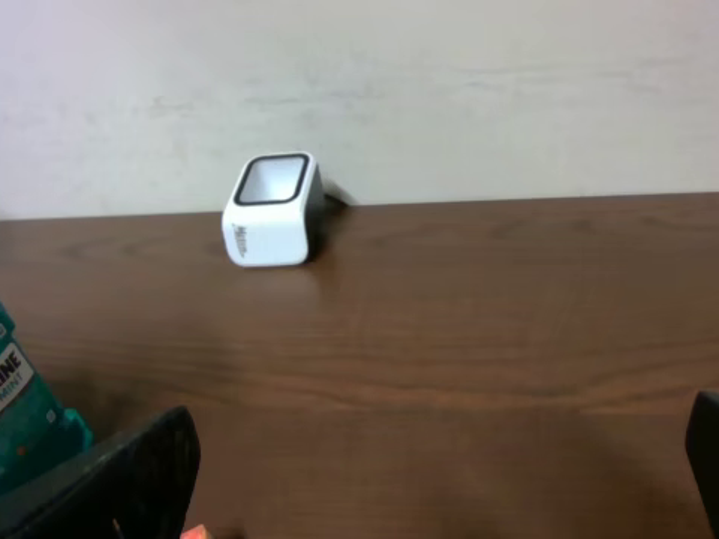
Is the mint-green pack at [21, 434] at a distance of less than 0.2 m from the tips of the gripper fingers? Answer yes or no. No.
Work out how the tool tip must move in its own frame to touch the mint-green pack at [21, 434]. Left: 0.224 m, down: 0.121 m, forward: 0.127 m.
